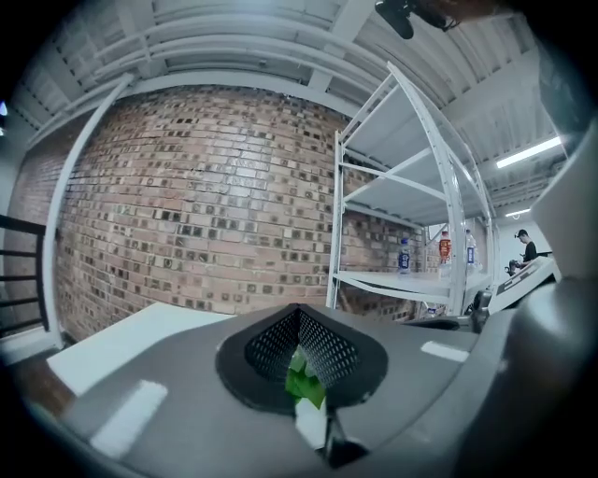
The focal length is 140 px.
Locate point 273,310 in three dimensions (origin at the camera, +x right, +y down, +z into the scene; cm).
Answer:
(-1.9, 5.4, 9.5)

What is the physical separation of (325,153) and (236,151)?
1.892ft

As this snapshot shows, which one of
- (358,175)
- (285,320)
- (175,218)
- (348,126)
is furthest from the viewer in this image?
(358,175)

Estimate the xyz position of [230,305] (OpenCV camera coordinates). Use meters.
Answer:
(-0.344, 0.345, 0.620)

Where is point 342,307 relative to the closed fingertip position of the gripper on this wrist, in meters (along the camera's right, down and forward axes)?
(0.252, 0.379, 0.672)

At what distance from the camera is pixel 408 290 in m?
0.357

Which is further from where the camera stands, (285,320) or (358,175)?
(358,175)

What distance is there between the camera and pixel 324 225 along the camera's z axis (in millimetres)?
812

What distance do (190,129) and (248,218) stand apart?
0.750 meters

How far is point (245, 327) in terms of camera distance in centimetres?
6.8

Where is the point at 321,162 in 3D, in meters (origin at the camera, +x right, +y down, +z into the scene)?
(0.148, -0.488, 0.863)

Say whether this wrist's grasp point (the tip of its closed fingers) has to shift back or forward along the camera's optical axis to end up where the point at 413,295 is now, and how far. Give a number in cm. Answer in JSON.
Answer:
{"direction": "forward", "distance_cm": 20.4}

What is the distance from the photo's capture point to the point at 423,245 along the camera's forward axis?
1.032 m

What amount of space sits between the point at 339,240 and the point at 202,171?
0.861 metres

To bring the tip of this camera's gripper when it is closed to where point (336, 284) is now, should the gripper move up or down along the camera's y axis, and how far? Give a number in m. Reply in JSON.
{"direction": "down", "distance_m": 0.202}

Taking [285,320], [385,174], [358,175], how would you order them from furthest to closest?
[358,175] → [385,174] → [285,320]

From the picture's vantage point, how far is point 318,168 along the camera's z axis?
0.849m

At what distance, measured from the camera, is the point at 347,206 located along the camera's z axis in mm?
811

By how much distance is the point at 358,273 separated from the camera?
0.785 m

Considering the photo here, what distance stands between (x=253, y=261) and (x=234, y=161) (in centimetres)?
57.6

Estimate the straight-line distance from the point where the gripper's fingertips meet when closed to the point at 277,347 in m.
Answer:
0.045

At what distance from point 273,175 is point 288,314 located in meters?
0.793

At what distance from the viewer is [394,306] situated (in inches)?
36.05

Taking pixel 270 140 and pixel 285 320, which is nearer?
pixel 285 320

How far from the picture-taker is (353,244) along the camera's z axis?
2.811 feet

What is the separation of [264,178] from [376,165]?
85.8 cm
